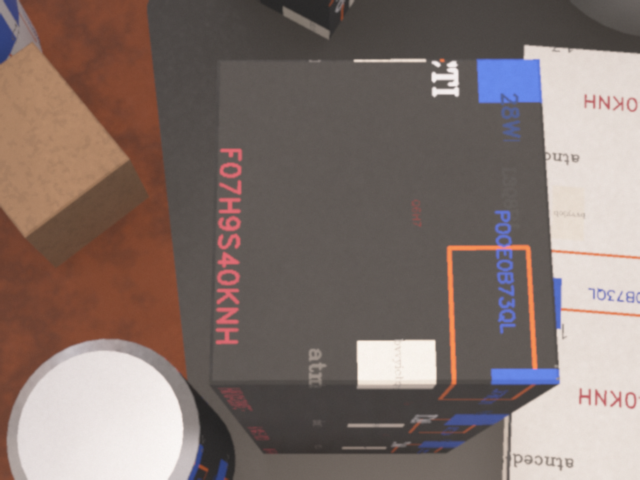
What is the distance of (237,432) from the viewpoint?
41.9 centimetres

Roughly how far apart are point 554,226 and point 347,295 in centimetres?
22.1

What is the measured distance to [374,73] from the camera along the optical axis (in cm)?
23.3

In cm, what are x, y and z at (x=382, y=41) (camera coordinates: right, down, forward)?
(2.8, -8.7, 46.4)

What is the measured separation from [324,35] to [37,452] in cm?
24.3

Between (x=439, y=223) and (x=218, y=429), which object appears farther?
(x=218, y=429)

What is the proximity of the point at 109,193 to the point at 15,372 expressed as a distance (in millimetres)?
84

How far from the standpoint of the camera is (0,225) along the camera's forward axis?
0.442m

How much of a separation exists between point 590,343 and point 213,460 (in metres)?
0.162

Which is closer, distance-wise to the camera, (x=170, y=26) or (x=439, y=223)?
(x=439, y=223)

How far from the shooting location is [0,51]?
0.411 meters

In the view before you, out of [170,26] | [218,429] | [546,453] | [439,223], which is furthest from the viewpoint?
[170,26]

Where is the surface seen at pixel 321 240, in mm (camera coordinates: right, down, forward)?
(0, 0, 223)

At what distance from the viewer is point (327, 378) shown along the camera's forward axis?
215 mm

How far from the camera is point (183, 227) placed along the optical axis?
0.441 meters

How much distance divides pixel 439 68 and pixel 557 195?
0.205 m

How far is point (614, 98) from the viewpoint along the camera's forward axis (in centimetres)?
43.7

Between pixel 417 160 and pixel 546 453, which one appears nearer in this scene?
pixel 417 160

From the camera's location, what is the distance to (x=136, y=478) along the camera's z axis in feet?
0.929

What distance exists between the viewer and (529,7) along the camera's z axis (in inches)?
18.41

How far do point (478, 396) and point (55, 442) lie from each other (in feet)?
0.393

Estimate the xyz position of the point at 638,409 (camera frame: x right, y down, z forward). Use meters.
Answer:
(0.122, 0.065, 0.403)

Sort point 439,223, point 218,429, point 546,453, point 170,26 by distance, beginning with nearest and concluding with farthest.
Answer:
point 439,223 → point 218,429 → point 546,453 → point 170,26
